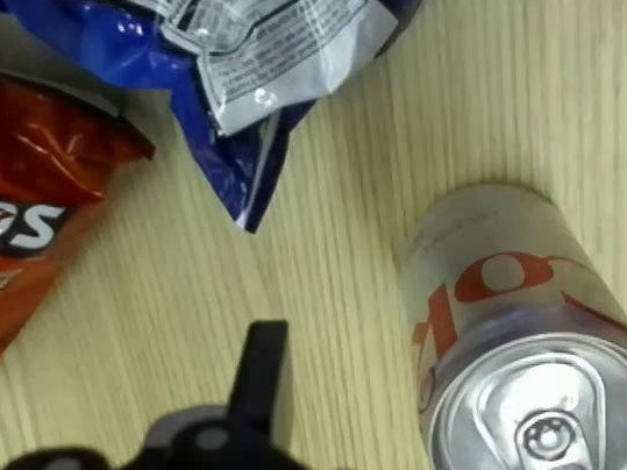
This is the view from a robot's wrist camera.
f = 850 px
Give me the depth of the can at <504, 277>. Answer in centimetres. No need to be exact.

20 centimetres

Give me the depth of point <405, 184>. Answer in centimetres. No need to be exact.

28 centimetres

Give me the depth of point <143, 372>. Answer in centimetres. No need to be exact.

31 centimetres

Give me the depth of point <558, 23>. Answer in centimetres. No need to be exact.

25 centimetres

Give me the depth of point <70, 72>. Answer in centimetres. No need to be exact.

27 centimetres

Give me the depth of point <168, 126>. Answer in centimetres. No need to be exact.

27 centimetres

